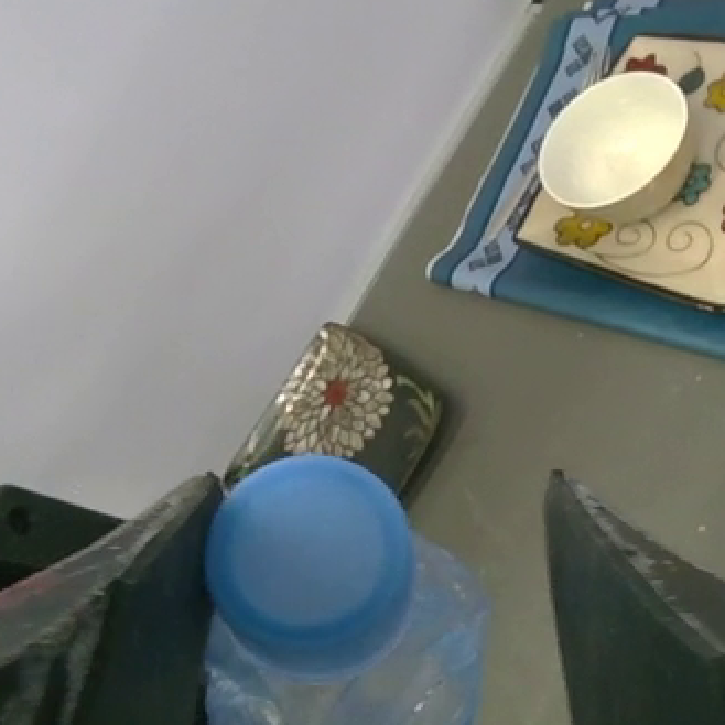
Q1. How should the gripper move laterally to line up with the blue cap at pixel (x=311, y=560): to the right or to the left?
A1. left

Q2. Is the straight-line distance from the robot's fingertips to the bottle at pixel (x=347, y=637) more than 20 mm? Reply YES or NO.
A2. YES

